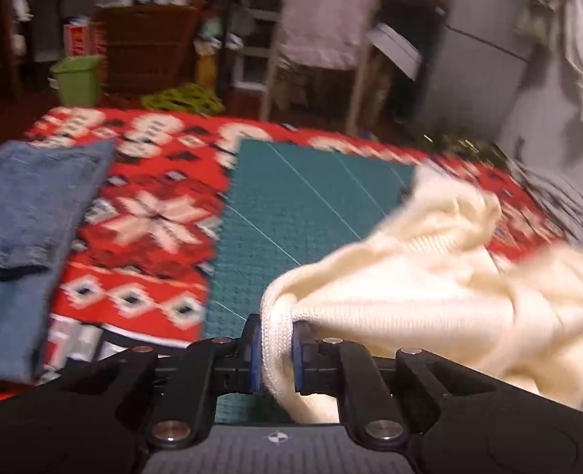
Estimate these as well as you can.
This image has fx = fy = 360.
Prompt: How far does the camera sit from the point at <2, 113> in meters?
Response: I'd estimate 1.39 m.

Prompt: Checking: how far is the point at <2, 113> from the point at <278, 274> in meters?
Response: 2.00 m

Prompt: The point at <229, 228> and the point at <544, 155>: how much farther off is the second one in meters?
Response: About 1.05 m further away.

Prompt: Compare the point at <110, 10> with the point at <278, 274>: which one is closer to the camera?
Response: The closer one is the point at <278, 274>.

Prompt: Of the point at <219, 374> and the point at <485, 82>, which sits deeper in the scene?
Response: The point at <485, 82> lies farther out.

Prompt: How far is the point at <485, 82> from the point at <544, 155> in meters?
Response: Close to 0.45 m.

